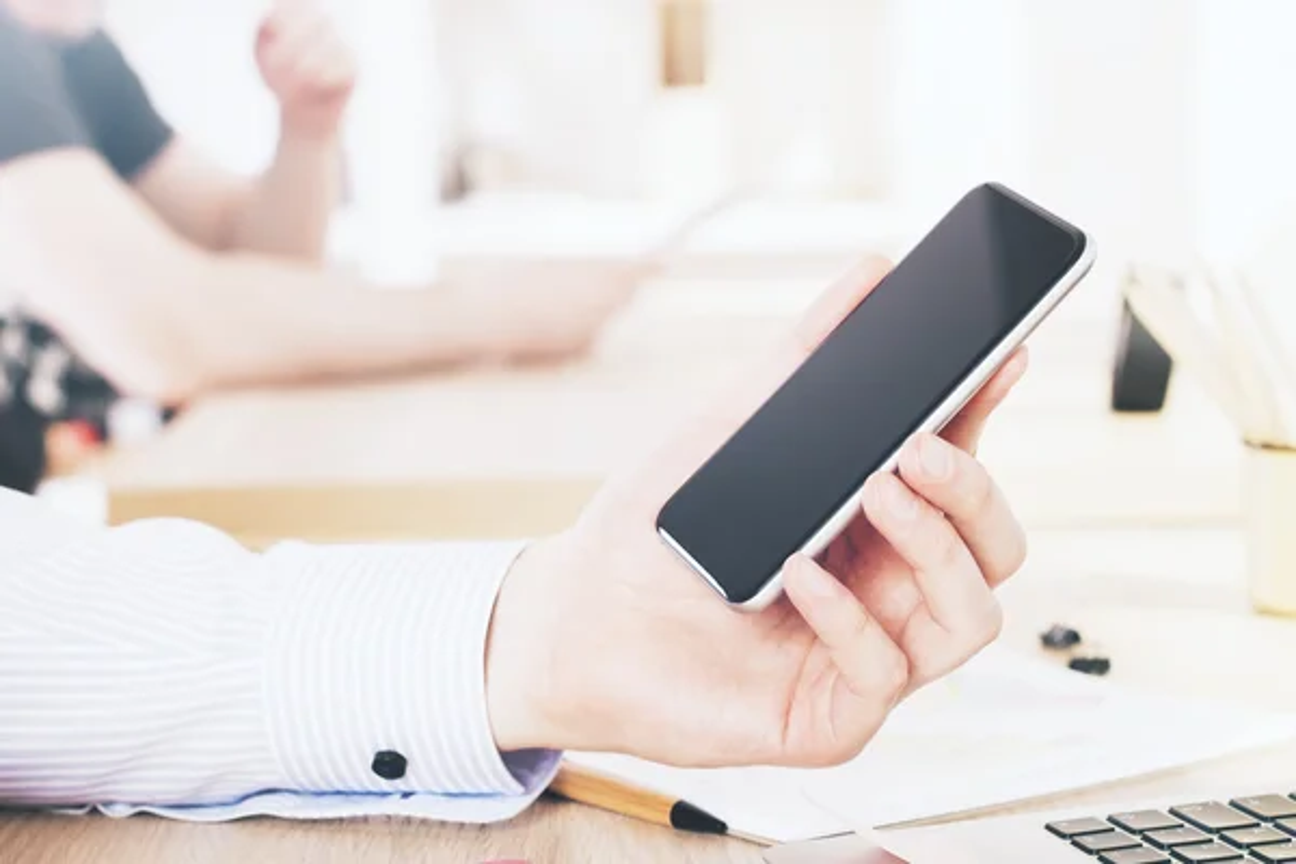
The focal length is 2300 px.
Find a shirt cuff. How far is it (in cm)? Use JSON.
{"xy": [392, 672], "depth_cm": 65.2}
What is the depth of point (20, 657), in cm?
65.2
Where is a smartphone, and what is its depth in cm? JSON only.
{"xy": [873, 392], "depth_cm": 61.0}
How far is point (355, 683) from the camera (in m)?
0.653
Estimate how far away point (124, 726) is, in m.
0.648
